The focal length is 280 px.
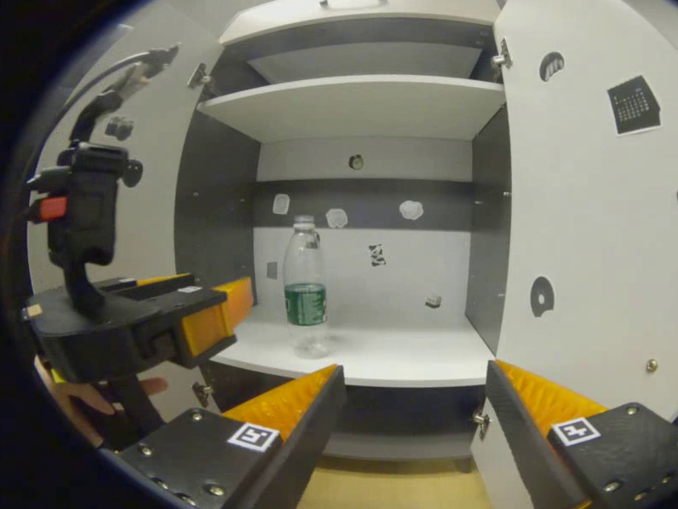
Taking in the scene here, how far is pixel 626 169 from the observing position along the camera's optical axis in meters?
0.080

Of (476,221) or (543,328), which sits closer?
(543,328)

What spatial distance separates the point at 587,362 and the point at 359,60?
2.150ft

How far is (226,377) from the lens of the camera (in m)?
0.432

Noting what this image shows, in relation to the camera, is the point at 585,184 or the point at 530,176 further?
the point at 530,176

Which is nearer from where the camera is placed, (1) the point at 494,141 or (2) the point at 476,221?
(1) the point at 494,141

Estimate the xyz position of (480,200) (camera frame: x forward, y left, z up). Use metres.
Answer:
(0.442, -0.257, 0.115)

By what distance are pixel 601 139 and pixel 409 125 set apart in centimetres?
41.9

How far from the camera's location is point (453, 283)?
52.7 centimetres

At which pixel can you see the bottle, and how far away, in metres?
[307, 286], 0.380 metres

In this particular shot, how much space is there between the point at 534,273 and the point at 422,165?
1.291 ft

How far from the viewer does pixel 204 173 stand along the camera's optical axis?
1.375 feet

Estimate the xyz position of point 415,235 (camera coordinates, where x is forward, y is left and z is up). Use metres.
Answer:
(0.536, -0.154, 0.044)

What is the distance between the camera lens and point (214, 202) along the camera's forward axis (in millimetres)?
460

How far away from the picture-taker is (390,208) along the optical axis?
542 mm

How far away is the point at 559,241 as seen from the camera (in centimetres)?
16.7

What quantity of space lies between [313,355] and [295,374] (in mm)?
52

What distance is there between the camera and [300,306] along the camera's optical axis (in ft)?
1.231

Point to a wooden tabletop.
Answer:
(393,495)
